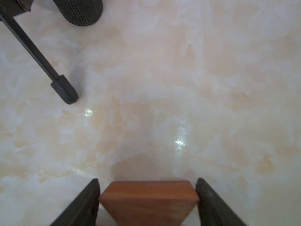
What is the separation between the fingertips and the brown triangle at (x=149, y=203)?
1.4 cm
